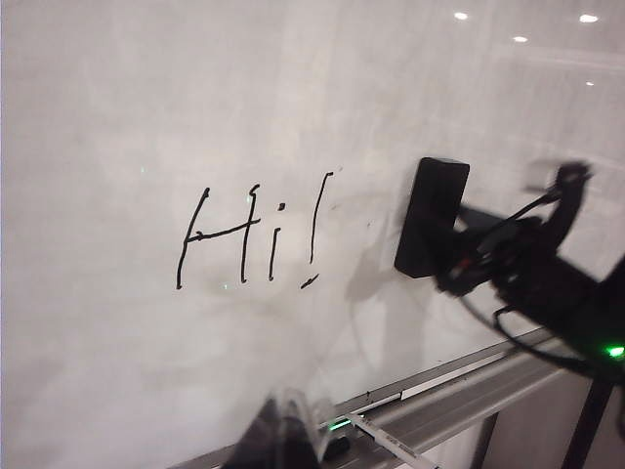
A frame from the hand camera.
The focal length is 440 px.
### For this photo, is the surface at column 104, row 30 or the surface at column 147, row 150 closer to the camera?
the surface at column 104, row 30

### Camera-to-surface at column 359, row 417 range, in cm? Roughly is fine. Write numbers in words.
fifty-three centimetres

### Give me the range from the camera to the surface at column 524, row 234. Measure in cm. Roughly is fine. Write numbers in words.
thirty-seven centimetres

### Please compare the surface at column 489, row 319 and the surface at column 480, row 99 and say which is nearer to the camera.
the surface at column 480, row 99

